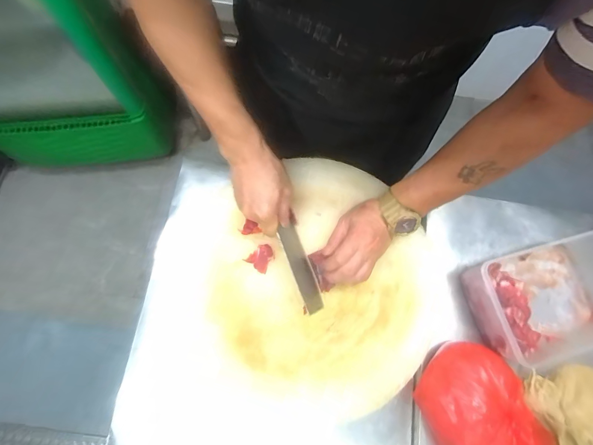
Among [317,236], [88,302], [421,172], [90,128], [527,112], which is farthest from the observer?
[88,302]

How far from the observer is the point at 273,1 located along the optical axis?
0.289 metres

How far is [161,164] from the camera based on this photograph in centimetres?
146.3

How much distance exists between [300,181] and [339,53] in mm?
270

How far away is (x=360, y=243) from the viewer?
46.6cm

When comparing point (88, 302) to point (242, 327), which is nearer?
point (242, 327)

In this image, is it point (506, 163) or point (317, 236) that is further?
point (317, 236)

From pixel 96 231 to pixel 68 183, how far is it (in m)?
0.246

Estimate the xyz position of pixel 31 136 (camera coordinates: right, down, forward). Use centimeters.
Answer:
(-94.7, -30.8, 114.2)

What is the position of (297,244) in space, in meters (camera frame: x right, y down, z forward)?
(0.001, 0.036, 0.532)

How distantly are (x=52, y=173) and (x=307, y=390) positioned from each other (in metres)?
1.512

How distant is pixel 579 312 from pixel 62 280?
64.37 inches

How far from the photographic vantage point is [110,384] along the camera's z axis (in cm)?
125.0

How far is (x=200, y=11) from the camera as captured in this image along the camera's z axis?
37.5 centimetres

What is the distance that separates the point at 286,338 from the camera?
0.504 metres

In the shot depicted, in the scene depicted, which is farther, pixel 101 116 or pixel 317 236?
pixel 101 116

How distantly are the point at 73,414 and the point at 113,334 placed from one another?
29.0 cm

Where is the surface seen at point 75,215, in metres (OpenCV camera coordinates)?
(-0.963, -0.031, 1.393)

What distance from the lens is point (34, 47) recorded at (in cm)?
98.1

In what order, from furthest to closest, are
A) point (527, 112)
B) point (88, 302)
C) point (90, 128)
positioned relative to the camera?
point (88, 302) > point (90, 128) > point (527, 112)

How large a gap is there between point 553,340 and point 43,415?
1.551m

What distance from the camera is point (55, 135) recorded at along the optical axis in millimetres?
1148

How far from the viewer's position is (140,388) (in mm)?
540
